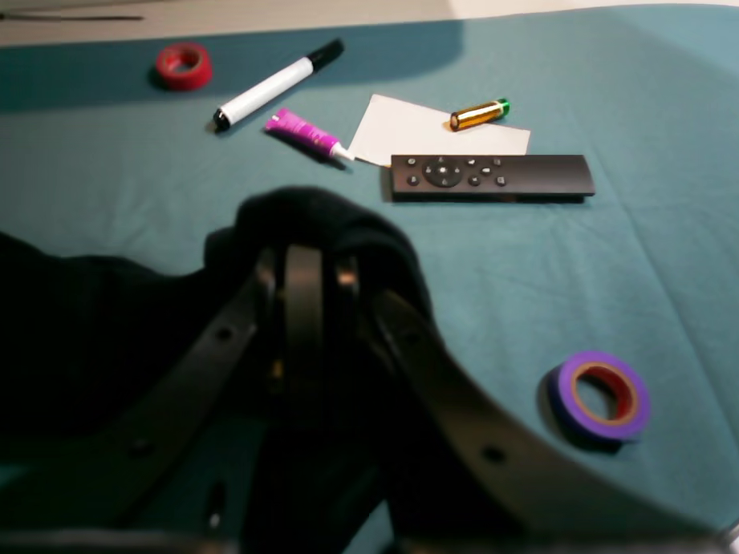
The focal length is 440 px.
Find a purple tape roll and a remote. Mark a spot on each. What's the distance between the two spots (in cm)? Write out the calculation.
Purple tape roll: at (597, 365), depth ≈ 26.1 cm
Remote: at (451, 177), depth ≈ 32.6 cm
Offset across the image ≈ 14.5 cm
Depth offset = 32.6 - 26.1 = 6.5 cm
Distance = √(offset across the image² + depth offset²) = √(14.5² + 6.5²) = 15.9 cm
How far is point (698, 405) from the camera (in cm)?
26.5
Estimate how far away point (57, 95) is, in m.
0.380
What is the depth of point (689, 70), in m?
0.397
